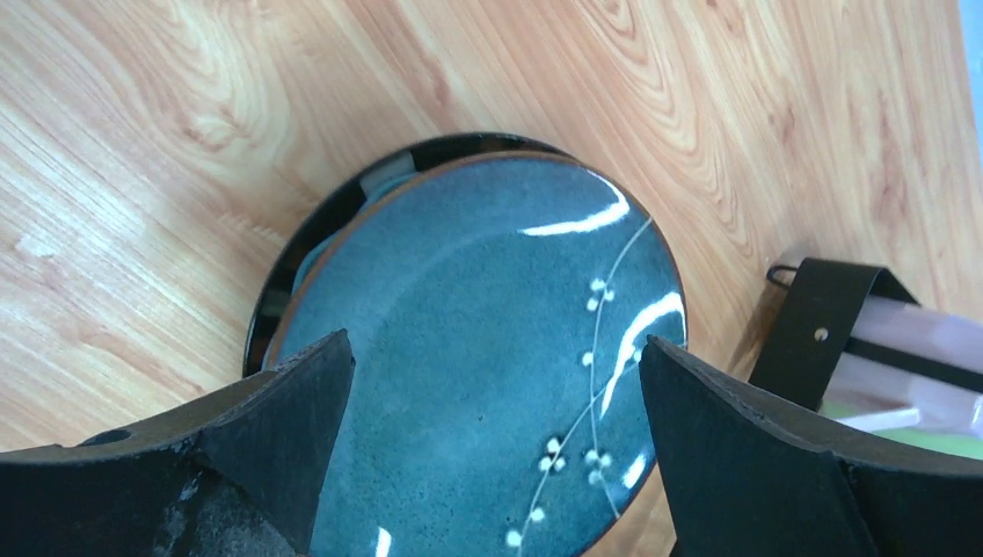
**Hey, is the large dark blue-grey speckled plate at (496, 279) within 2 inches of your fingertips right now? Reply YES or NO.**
NO.

